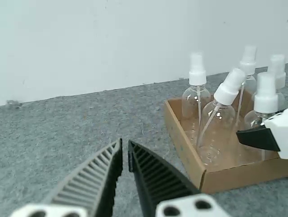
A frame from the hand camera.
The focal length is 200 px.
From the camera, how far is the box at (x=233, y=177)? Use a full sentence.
The picture puts the box at (x=233, y=177) at a depth of 22.5 centimetres.

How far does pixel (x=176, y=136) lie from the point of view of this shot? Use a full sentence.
The picture puts pixel (x=176, y=136) at a depth of 28.7 centimetres.

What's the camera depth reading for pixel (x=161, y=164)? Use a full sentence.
The range from the camera to pixel (x=161, y=164) is 10.3 centimetres.

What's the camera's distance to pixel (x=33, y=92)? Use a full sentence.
The distance from the camera to pixel (x=33, y=92) is 44.0 centimetres.

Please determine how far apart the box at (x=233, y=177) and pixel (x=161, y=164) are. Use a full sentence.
The real-world distance between the box at (x=233, y=177) and pixel (x=161, y=164) is approximately 15.9 centimetres.

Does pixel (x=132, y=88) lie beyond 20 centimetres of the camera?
yes

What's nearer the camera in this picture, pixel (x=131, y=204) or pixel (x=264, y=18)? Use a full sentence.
Depth-wise, of pixel (x=131, y=204) and pixel (x=264, y=18), the nearer is pixel (x=131, y=204).

